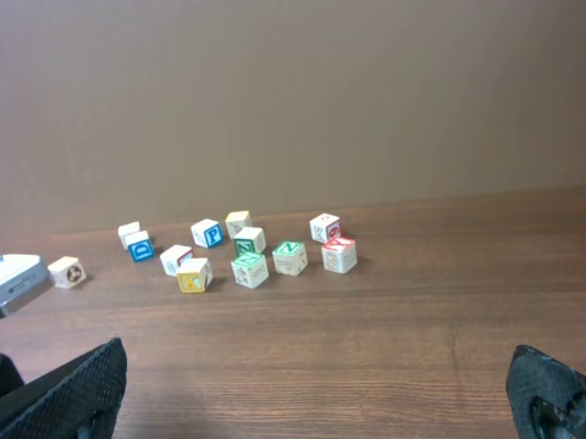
camera distance: the spot at pixel (543, 367) less than the spot at pixel (145, 342)? Answer yes or no. -> Yes.
Can you estimate how far the spot at pixel (342, 195) is from the spot at pixel (252, 106), in inches? Answer in a sentence. -> They're about 7.7 in apart.
what depth is the spot at pixel (342, 195) at
[inches] Tell me briefly. -> Looks like 24.8 in.
